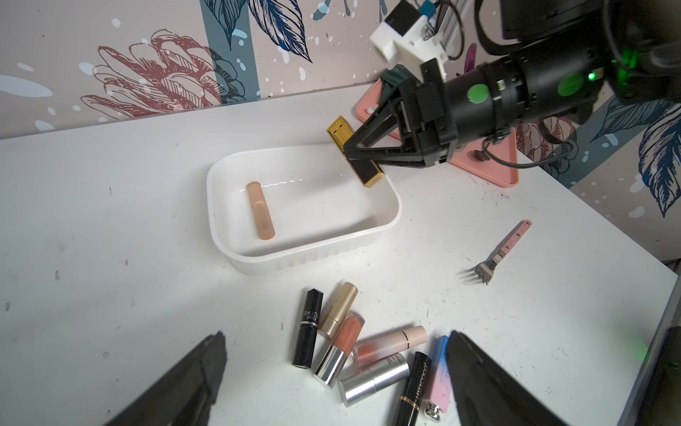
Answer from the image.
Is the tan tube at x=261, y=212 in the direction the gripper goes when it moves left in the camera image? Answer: yes
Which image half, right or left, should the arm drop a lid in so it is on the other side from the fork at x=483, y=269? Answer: left
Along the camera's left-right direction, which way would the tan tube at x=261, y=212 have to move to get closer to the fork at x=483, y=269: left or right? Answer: right
